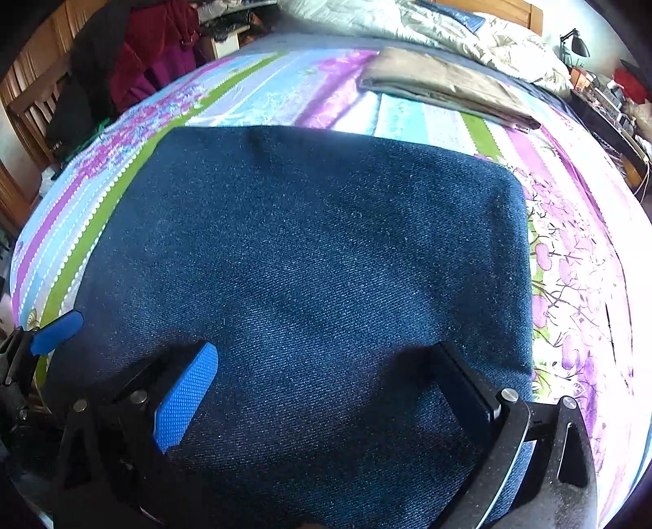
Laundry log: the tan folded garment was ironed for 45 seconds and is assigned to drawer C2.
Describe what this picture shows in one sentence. A piece of folded dark blue fabric lies on a colorful striped and floral bedspread, with black gripper jaws at the bottom of the view.
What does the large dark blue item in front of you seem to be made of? Denim fabric
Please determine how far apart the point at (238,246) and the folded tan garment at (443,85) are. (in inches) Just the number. 15
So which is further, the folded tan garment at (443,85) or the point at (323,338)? folded tan garment at (443,85)
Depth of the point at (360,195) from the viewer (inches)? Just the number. 5
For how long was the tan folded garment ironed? The tan folded garment was ironed for 45 seconds.
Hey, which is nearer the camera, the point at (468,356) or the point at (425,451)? point at (425,451)
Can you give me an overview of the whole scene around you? You are over a bed covered in a bright spread with stripes and flowers, where a dark blue folded cloth item lies close to your grippers and a tan folded garment lies further back. Behind the bed are wooden furniture and dark red and black clothes on the left, and a black desk lamp above a cluttered surface on the right.
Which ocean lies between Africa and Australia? The Indian Ocean lies between Africa and Australia.
